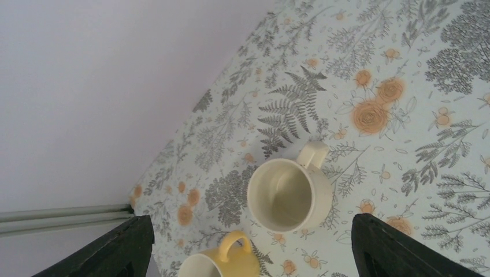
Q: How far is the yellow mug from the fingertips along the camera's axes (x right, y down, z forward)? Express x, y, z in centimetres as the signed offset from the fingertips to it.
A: (-2.3, 12.3, 22.3)
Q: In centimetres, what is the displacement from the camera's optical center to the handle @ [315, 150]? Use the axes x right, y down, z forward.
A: (8.4, 1.5, 30.2)
